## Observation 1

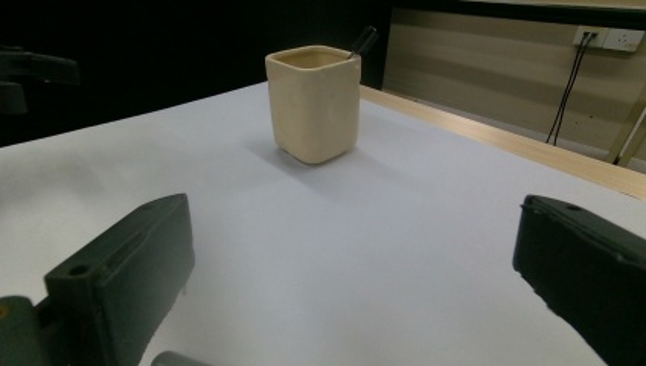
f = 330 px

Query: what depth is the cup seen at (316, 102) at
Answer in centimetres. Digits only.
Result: 32.6
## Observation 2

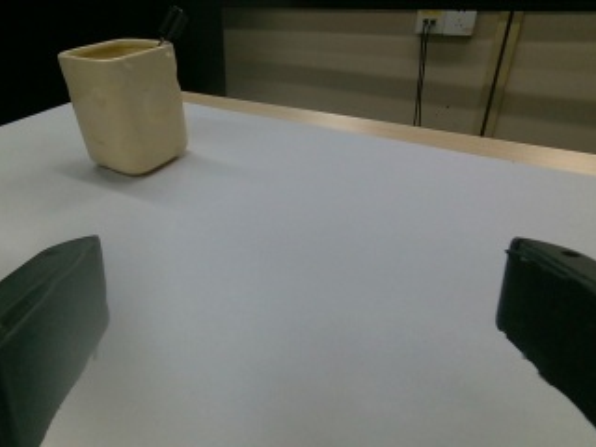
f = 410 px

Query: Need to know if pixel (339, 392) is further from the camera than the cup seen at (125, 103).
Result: No
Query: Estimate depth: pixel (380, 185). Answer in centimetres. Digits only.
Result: 35.2
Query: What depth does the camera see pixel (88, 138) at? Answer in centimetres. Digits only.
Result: 37.1
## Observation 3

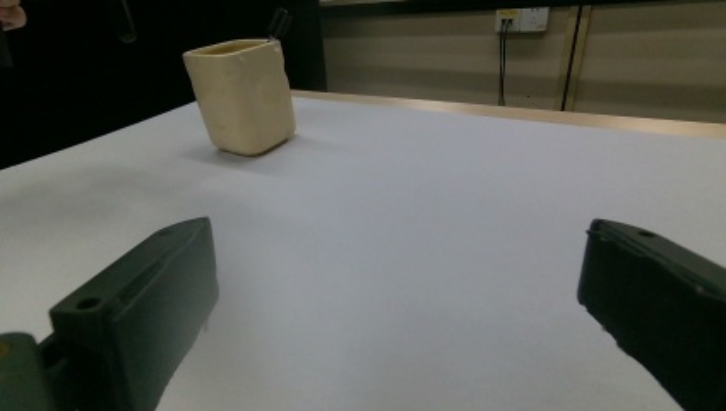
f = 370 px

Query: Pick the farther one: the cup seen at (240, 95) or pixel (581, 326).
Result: cup seen at (240, 95)
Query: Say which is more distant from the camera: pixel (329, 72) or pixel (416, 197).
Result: pixel (329, 72)
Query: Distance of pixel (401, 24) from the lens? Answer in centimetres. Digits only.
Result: 148.0
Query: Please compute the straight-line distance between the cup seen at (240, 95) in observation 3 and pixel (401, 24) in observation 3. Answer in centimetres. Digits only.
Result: 129.6
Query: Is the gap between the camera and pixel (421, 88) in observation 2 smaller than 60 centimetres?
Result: No
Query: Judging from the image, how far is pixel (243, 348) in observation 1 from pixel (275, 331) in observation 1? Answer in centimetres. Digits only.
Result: 2.1
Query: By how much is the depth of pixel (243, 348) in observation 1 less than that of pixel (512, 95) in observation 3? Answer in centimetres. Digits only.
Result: 121.8
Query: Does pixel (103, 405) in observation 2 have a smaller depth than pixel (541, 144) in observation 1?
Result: Yes
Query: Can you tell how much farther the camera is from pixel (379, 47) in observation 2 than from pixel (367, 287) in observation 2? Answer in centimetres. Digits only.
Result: 116.0
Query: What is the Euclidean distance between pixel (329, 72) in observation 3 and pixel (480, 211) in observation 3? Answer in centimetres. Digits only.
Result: 162.8
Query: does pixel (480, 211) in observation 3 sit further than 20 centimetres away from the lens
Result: Yes
